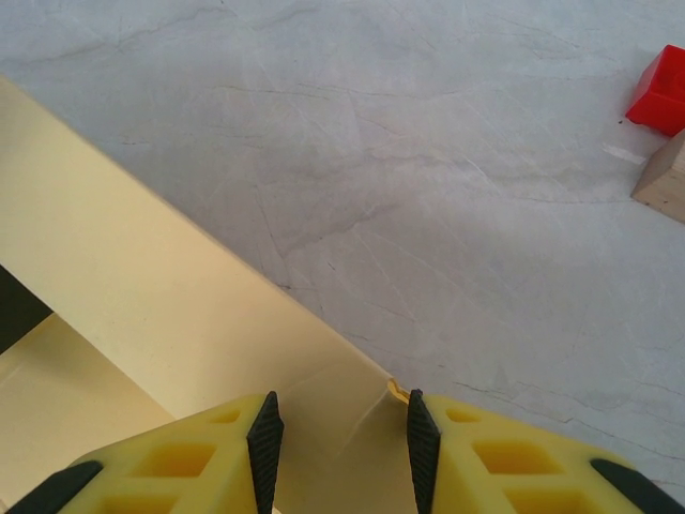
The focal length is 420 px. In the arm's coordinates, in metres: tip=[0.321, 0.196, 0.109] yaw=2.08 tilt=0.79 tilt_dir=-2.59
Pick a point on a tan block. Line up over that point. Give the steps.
Tan block: at (664, 177)
Going straight down, the gripper lands at: (344, 417)
Gap right in the picture ≈ 0.141 m
Gap up in the picture ≈ 0.098 m
Picture right, in the arm's axes = (cos(yaw), sin(yaw)) = (cos(2.08), sin(2.08)) = (-0.487, 0.873)
Picture up, in the arm's axes = (-sin(yaw), cos(yaw)) = (-0.873, -0.487)
Move = gap right × picture right + gap up × picture up = 0.141 × (-0.487, 0.873) + 0.098 × (-0.873, -0.487) = (-0.154, 0.075) m
Goal = tip + move = (0.321, 0.196) + (-0.154, 0.075) = (0.167, 0.271) m
Distance to move = √((-0.154)² + 0.075²) = 0.171 m
Lined up already (within 0.02 m)? 0.171 ≥ 0.02, so no
